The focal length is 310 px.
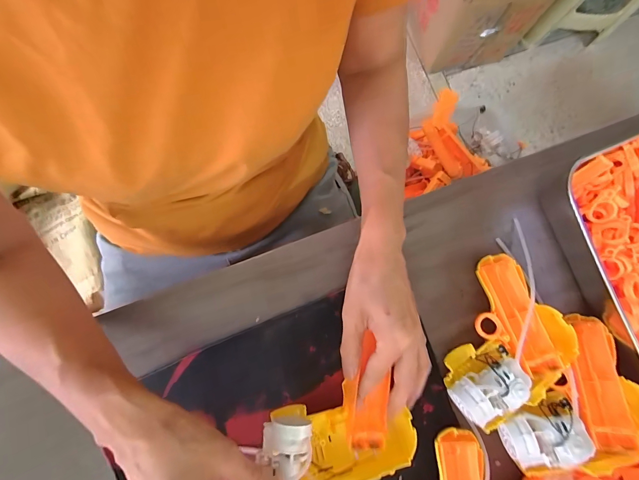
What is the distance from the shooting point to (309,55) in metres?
0.213

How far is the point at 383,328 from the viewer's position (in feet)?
0.813

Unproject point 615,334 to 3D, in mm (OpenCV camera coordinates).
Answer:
(290, 92, 303)

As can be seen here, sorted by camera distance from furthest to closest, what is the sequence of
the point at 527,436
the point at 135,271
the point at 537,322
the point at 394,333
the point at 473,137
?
1. the point at 473,137
2. the point at 135,271
3. the point at 537,322
4. the point at 527,436
5. the point at 394,333

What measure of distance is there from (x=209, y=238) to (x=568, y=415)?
1.321 ft

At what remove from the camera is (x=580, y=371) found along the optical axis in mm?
303

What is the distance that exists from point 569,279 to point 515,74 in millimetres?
1259

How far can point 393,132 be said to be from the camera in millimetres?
291

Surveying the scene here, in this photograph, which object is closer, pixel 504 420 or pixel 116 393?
pixel 116 393

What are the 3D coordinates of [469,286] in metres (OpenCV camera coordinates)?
(0.158, 0.049, 0.327)

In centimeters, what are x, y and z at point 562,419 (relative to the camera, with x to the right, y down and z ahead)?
(21.8, 16.1, 27.7)

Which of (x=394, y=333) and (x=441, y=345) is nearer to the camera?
(x=394, y=333)

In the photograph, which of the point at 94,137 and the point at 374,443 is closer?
the point at 94,137

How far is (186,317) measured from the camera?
0.305 metres

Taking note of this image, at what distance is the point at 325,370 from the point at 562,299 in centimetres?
27.2

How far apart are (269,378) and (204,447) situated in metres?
0.103

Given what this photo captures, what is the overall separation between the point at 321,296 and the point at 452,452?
0.188 m

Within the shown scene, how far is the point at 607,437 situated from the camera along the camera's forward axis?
0.896 feet

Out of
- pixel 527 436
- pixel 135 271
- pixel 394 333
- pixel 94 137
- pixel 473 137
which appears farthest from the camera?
pixel 473 137

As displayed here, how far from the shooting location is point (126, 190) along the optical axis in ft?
0.797

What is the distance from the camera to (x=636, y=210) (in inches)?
11.87

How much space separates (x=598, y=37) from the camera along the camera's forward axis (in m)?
1.276

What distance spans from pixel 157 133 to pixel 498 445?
407 millimetres
